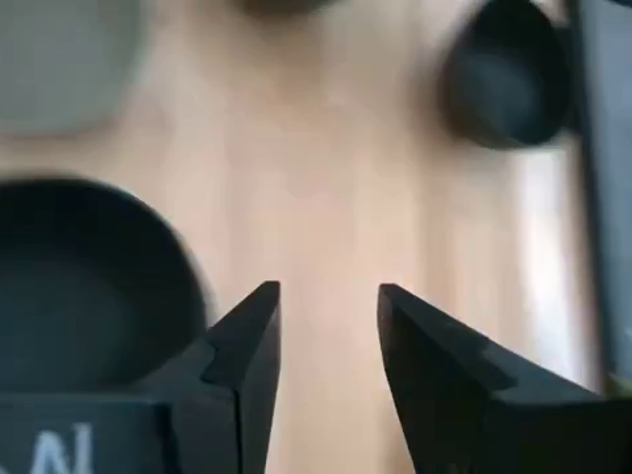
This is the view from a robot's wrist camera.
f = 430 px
what is distance of the point at (562, 262) to the camera
Measure in millimetres.

505

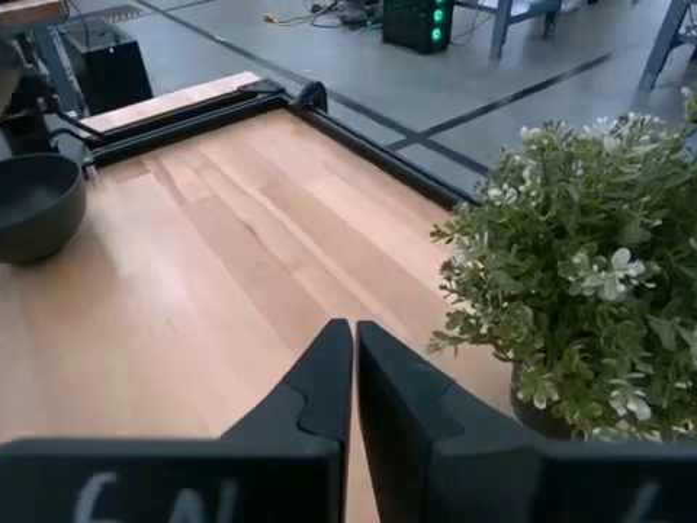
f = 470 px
what is distance of the point at (607, 395) to the camera
Measure in millimetres.

208

